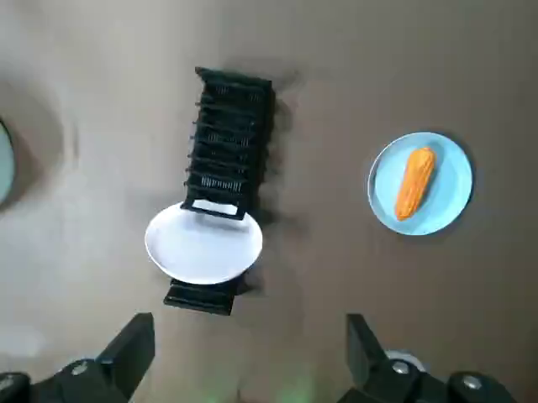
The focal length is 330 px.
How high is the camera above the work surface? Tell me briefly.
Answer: The camera is at 59.9 centimetres.
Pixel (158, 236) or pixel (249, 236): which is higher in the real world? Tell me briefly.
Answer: Pixel (158, 236) is higher.
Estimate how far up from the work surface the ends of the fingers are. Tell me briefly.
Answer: The tips are 45.6 centimetres up.
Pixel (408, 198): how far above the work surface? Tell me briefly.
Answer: Its height is 3.1 centimetres.
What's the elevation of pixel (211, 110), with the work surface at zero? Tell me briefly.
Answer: Its height is 3.0 centimetres.
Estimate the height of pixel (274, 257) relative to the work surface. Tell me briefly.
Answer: It's 0.0 centimetres up.
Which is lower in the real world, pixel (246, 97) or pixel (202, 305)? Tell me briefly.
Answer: It's pixel (246, 97).
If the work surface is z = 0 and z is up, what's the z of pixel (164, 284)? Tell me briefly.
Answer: Its height is 0.0 centimetres.
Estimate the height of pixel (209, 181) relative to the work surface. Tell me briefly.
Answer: Its height is 4.1 centimetres.
